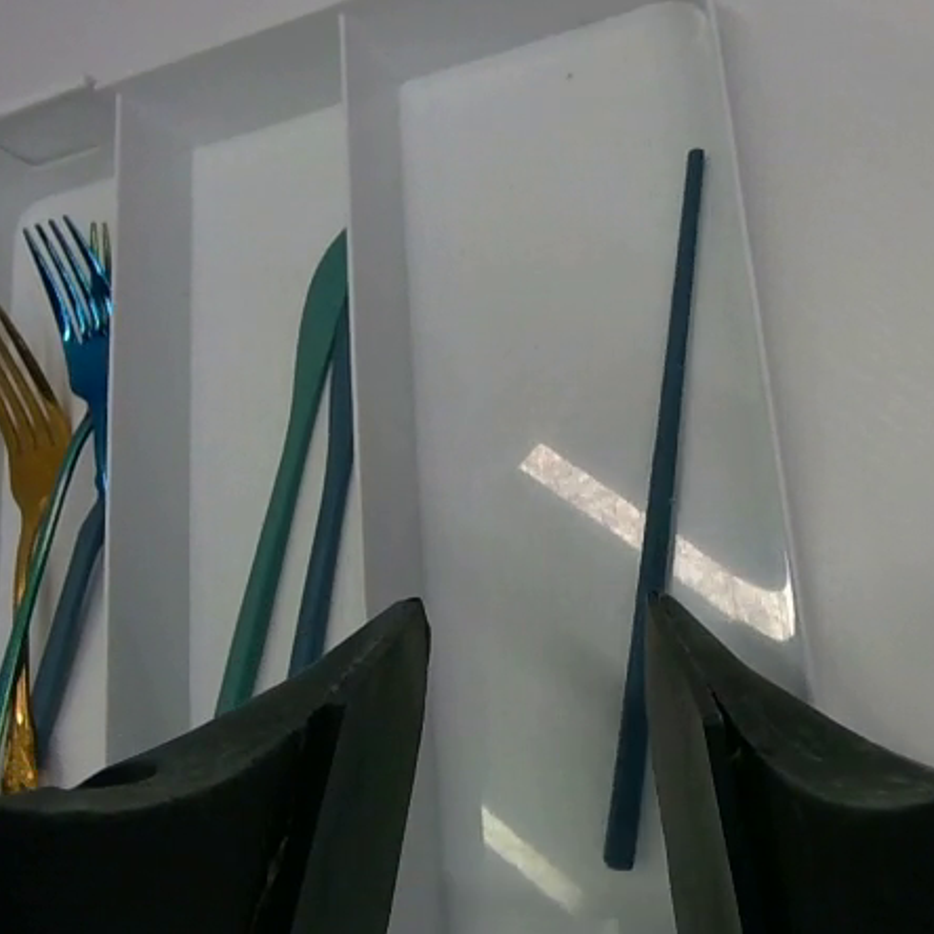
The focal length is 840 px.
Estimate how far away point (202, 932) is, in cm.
6.0
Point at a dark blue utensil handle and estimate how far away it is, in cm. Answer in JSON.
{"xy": [655, 554], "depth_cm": 20.7}
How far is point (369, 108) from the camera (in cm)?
24.5
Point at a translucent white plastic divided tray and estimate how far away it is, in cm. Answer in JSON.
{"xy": [497, 141], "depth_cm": 24.7}
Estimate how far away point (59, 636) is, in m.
0.26
